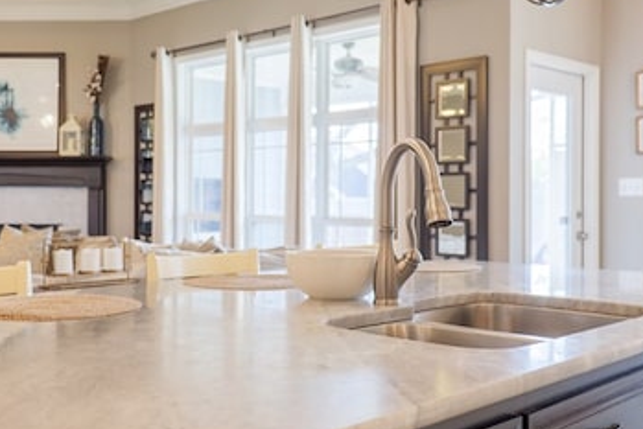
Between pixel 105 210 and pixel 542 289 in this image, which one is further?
pixel 105 210

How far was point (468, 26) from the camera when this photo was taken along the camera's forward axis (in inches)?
185

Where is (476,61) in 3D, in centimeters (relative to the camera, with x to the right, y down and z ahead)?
(92, -92, 465)

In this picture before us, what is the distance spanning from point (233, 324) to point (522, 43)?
366 cm

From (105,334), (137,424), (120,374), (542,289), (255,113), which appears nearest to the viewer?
(137,424)

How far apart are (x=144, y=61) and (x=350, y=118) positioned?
7.85 ft

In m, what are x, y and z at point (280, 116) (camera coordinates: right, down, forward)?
(-0.32, -0.75, 5.85)

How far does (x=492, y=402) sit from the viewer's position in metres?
1.07

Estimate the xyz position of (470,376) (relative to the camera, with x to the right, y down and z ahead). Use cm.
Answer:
(21, 23, 110)

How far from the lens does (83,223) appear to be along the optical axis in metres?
6.93

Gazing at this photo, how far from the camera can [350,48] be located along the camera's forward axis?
17.8 ft

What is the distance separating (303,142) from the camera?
17.5 ft

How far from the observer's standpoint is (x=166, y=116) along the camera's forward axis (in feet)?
21.1

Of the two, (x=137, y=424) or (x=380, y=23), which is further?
(x=380, y=23)

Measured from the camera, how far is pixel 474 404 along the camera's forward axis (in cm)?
103

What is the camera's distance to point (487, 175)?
4.67 metres

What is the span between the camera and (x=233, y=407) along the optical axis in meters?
0.90

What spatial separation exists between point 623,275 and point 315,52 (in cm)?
341

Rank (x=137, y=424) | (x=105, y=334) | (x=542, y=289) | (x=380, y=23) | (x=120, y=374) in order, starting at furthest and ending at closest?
(x=380, y=23)
(x=542, y=289)
(x=105, y=334)
(x=120, y=374)
(x=137, y=424)

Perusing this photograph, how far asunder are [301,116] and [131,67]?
7.63 ft

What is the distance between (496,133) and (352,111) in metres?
1.13

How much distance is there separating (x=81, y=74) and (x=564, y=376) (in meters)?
6.45
